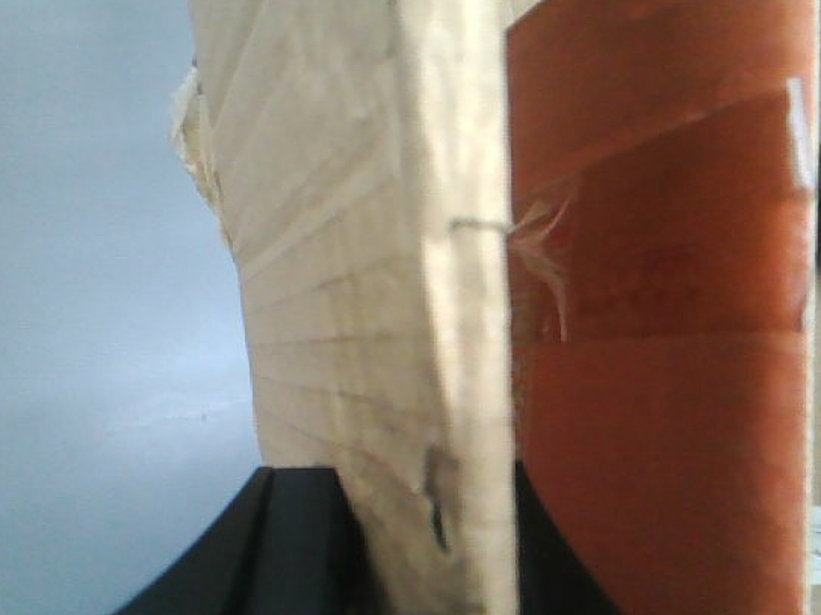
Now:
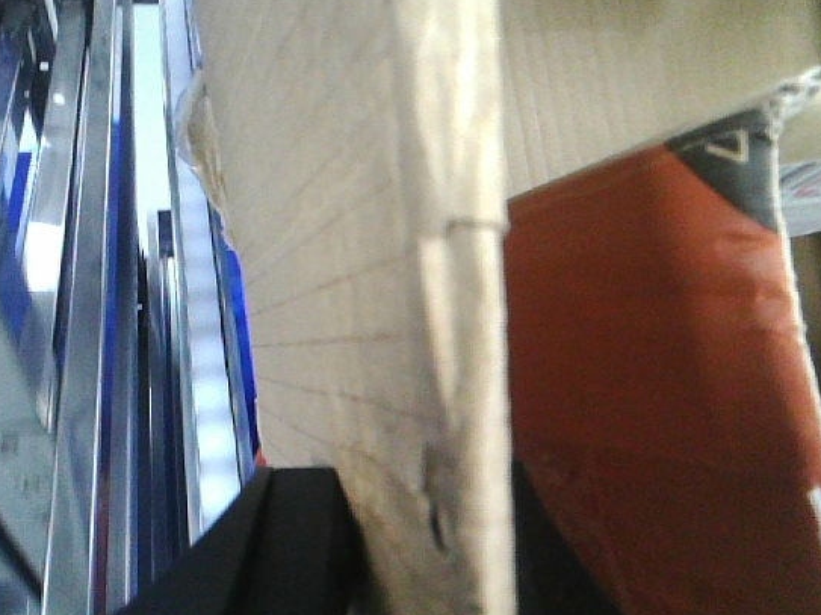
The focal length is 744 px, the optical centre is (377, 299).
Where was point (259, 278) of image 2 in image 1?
[260, 280]
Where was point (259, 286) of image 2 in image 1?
[260, 288]
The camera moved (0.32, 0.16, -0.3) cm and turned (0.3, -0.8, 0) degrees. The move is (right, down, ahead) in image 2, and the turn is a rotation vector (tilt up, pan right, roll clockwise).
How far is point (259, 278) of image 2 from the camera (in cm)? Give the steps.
Match in image 1: (260, 280)
Lens distortion: small
Corrected for the turn = (260, 280) rotated by (-0.3, 0.8, 0) degrees = (271, 284)
Parallax in x = 271 − 259 = 12 px
Pixels from centre = 271 − 377 = -106 px
Depth = (focal length × move right − pixels from centre × move ahead) / parallax = (744 × 0.32 − (-106) × (-0.3)) / 12 = (238.08 − 31.8) / 12 = 206.28 / 12 = 17.2 cm
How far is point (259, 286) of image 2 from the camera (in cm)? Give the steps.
Match in image 1: (260, 288)
Lens distortion: small
Corrected for the turn = (260, 288) rotated by (-0.3, 0.8, 0) degrees = (271, 292)
Parallax in x = 271 − 259 = 12 px
Pixels from centre = 271 − 377 = -106 px
Depth = (focal length × move right − pixels from centre × move ahead) / parallax = (744 × 0.32 − (-106) × (-0.3)) / 12 = (238.08 − 31.8) / 12 = 206.28 / 12 = 17.2 cm
